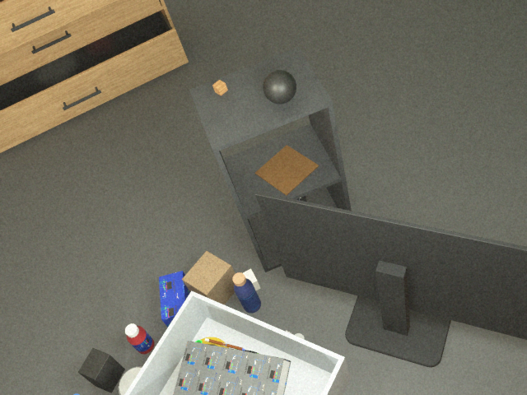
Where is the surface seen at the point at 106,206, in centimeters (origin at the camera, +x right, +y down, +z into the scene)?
(-47.7, 2.6, 180.4)

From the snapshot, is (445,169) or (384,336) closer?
(384,336)

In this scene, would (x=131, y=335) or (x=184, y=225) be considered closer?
(x=131, y=335)

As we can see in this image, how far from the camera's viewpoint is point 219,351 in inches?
49.61

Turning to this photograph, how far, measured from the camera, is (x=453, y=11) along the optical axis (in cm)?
199.5

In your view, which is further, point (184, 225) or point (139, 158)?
point (139, 158)

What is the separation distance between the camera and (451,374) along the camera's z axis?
1286 mm

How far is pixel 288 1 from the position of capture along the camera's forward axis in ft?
7.319

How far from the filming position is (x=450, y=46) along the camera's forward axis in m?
1.896

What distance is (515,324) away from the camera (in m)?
1.170

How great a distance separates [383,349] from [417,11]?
1.225 metres

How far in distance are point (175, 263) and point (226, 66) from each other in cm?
79.7

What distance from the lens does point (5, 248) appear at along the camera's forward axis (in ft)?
5.870

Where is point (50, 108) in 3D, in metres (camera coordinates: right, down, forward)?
(-0.720, -0.302, 2.009)

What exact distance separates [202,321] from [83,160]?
0.773 meters

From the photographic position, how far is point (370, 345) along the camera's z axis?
1.354 metres

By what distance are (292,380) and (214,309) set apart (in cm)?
24.4

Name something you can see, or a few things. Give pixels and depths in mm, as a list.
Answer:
- bottle (139,338): 1424 mm
- monitor (403,276): 1141 mm
